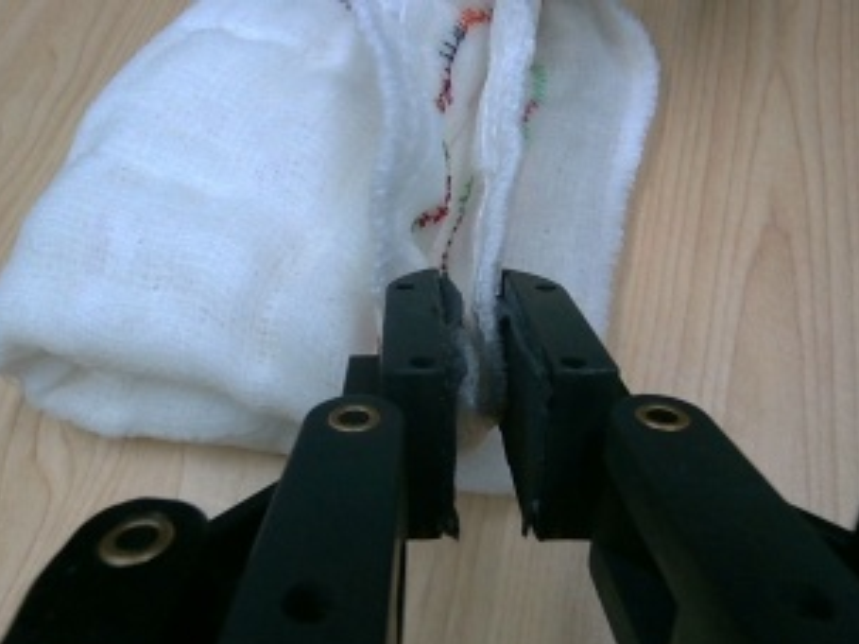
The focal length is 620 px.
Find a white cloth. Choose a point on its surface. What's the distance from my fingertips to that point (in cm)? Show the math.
Where the fingertips would meet: at (455, 314), depth ≈ 10.8 cm
White cloth: at (330, 146), depth ≈ 13.6 cm
Forward = object depth - fingertip depth = 13.6 - 10.8 = 2.8 cm
Right of the fingertips ≈ -2.6 cm
Down from the fingertips ≈ -3.8 cm
Distance = sqrt(forward^2 + right^2 + down^2) = sqrt(2.8^2 + (-2.6)^2 + (-3.8)^2) = 5.4 cm
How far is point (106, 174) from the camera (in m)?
0.134
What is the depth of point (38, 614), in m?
0.051
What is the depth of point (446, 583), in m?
0.122
